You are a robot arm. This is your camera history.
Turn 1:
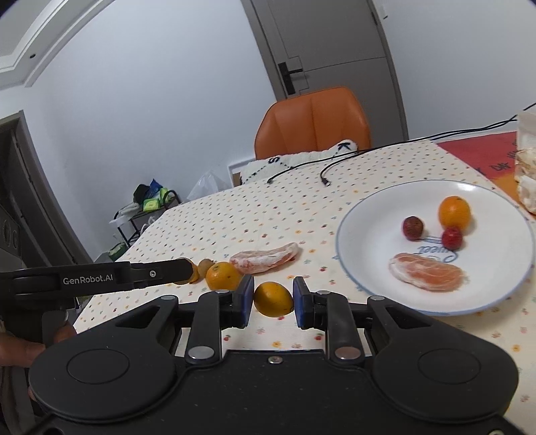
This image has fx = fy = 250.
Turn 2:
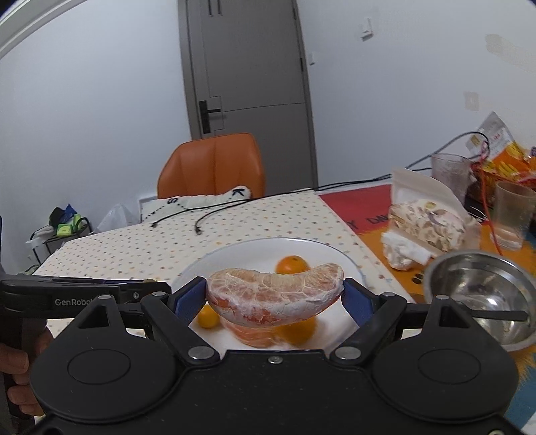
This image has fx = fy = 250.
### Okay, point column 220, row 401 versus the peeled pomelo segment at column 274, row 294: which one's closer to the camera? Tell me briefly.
Pretty sure it's point column 220, row 401.

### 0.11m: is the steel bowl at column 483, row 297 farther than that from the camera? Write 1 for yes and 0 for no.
1

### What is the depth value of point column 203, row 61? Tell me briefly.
It's roughly 1.42m from the lens.

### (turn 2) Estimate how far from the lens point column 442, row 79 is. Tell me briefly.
I'd say 0.56m.

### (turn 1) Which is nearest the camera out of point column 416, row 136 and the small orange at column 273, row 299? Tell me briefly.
Closer: the small orange at column 273, row 299

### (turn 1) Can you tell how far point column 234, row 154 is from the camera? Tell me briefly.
1.79m from the camera.

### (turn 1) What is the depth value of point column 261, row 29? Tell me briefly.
It's about 1.32m away.

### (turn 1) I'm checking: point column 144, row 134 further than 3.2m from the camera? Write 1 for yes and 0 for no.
0

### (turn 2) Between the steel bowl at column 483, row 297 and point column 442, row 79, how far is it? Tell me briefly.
That's roughly 0.71m.

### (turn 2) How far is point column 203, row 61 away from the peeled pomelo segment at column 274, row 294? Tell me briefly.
It's about 1.80m.

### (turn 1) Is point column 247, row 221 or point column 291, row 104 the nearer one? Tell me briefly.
That would be point column 247, row 221.

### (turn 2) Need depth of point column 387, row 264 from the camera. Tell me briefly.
Point column 387, row 264 sits about 0.31m away.

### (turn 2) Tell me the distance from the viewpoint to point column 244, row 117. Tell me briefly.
Around 1.64m.

